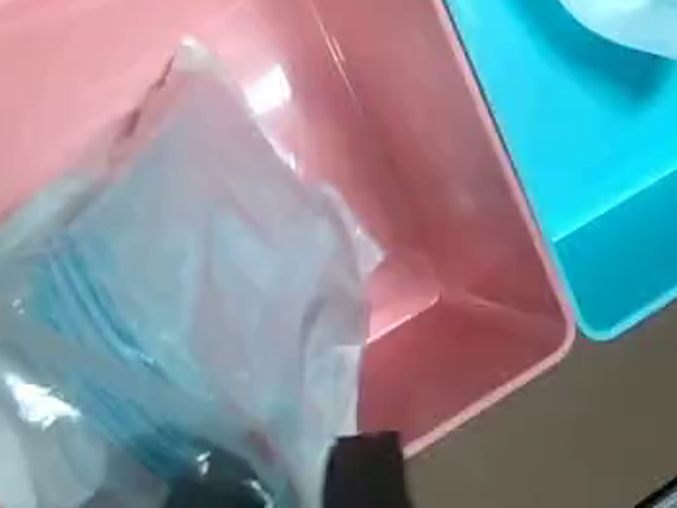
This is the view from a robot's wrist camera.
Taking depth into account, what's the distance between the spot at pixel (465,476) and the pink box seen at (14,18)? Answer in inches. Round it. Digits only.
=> 12
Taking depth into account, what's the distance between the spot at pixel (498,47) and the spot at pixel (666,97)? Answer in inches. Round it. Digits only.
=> 4
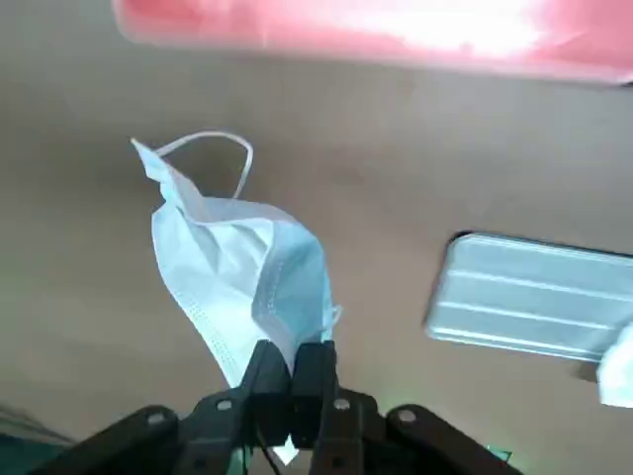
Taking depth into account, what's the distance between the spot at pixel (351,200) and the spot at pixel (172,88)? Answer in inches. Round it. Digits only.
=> 8
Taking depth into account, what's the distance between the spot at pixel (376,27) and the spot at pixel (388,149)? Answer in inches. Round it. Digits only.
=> 4
